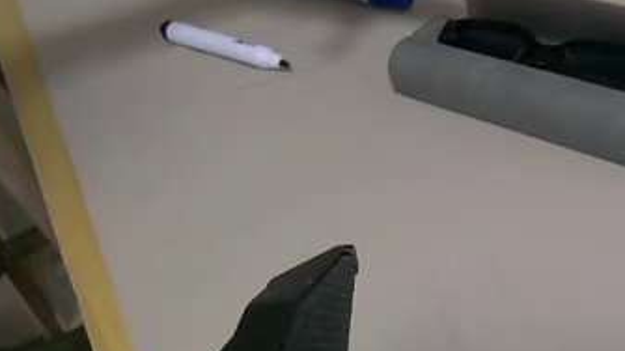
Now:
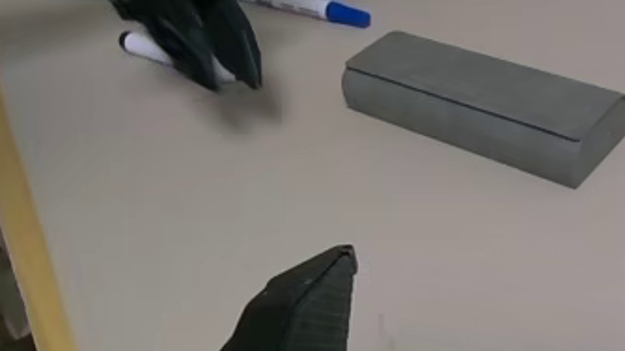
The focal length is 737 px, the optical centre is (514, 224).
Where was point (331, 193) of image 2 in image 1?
[381, 180]
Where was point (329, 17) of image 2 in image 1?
[370, 0]
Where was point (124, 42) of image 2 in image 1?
[165, 30]
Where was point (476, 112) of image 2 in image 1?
[530, 93]
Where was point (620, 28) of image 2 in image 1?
out of view
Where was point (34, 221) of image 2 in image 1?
[83, 215]
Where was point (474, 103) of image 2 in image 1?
[528, 83]
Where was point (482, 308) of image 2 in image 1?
[545, 297]
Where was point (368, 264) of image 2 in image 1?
[424, 252]
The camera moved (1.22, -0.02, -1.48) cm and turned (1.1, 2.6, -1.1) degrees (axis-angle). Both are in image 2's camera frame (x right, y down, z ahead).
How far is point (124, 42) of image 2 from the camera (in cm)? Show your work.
Match in image 1: (165, 30)
Lens distortion: small
Without the rotation = (165, 30) rotated by (-1.1, -2.6, 1.1) degrees = (129, 34)
Shift in y = 34 - 42 = -8 px, too small to triangulate
Depth: about 50.0 cm
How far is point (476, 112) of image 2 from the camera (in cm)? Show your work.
Match in image 1: (530, 93)
Lens distortion: small
Without the rotation = (530, 93) rotated by (-1.1, -2.6, 1.1) degrees = (499, 108)
Shift in x = 499 - 476 = 23 px
Pixels from centre = 499 - 514 = -15 px
Depth = (focal length * move right - pixels from centre * move ahead) / shift = (737 * 1.22 - (-15) * (-1.48)) / 23 = (899.14 - 22.2) / 23 = 876.94 / 23 = 38.1 cm
